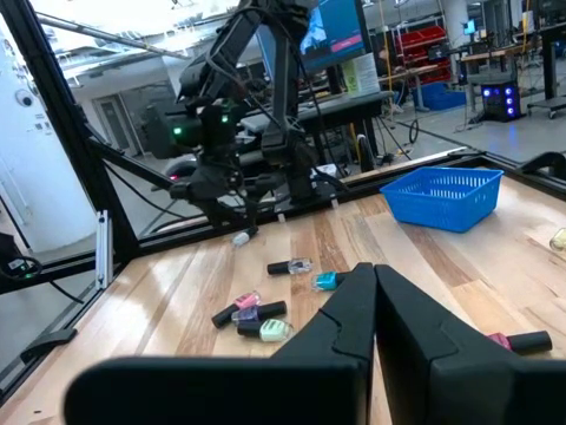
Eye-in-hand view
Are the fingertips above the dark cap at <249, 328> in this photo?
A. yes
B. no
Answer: A
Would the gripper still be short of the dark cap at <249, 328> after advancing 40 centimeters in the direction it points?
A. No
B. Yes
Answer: A
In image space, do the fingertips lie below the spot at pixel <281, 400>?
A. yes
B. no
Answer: B
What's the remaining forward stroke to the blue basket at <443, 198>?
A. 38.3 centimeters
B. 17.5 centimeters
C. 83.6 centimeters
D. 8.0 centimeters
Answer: A
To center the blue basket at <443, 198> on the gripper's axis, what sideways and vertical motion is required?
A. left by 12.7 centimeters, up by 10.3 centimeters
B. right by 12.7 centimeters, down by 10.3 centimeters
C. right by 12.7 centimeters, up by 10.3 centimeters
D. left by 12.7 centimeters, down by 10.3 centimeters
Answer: B
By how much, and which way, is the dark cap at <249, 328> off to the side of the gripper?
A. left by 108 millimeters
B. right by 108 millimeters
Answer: A
